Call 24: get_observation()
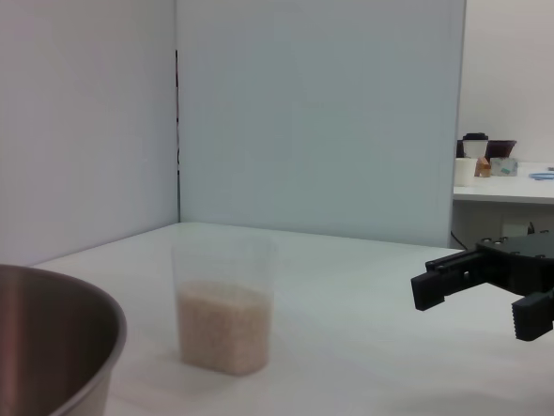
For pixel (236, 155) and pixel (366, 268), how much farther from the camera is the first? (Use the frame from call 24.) 20.6 centimetres.
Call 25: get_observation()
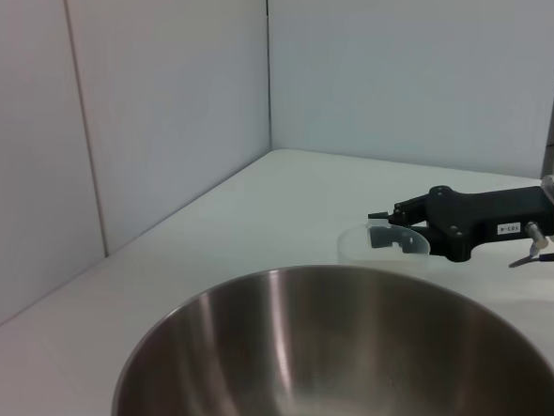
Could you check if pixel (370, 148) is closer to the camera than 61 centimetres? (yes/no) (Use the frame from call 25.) No.
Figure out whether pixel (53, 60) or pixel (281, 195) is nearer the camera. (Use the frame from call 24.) Pixel (53, 60).
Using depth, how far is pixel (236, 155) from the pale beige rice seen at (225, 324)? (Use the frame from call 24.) 49.2 centimetres.
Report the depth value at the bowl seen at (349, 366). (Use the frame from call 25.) 39.2 centimetres.
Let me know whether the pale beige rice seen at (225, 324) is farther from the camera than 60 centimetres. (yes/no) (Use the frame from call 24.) No.
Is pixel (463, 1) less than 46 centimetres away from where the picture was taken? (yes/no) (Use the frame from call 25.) No.
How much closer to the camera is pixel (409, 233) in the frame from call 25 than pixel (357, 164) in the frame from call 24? 27.4 centimetres.
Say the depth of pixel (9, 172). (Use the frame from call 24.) 58.0 centimetres.
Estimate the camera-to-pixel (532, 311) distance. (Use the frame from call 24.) 26.3 centimetres.
